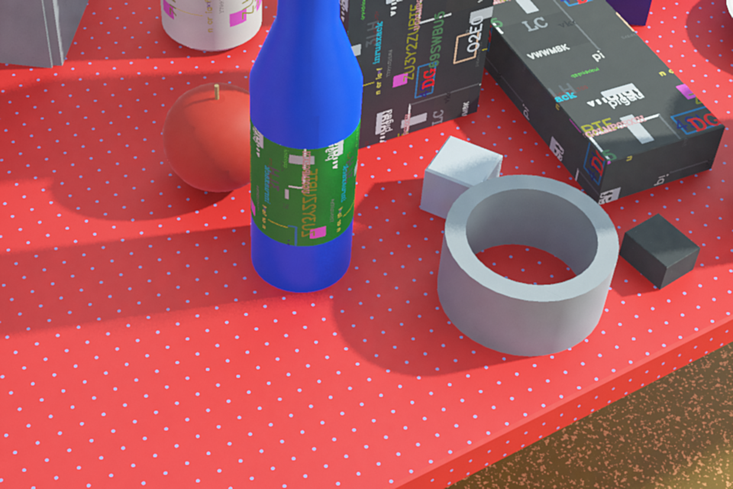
What distance is the box at (598,96) from the camera at? No need to be exact. Reply in plain English.
Answer:
Roughly 866 mm.
Need depth of the block at (659,250) from the camera. No need to be exact. Reply in plain English.
Answer:
About 799 mm from the camera.
need distance the box at (598,96) to the block at (659,250)
No need to be exact. Reply in plain English.
Answer:
Approximately 122 mm.
Which one is less deep in the scene, the surface at (470,202) or the surface at (217,71)? Reply in plain English.
Answer:
The surface at (470,202) is closer.
What's the depth of the surface at (498,106) in this frame? No need to be exact. Reply in plain English.
Answer:
About 913 mm from the camera.
If I'm looking through this camera, how far away is the surface at (624,195)? No need to be exact. Reply in plain English.
Answer:
Depth: 856 mm.
Depth of the surface at (209,27) from the viewer? No need to be exact. Reply in plain English.
Answer:
913 mm from the camera.
How far back from the lens is the surface at (58,142)? No need to be exact. Reply in plain English.
Answer:
About 864 mm.
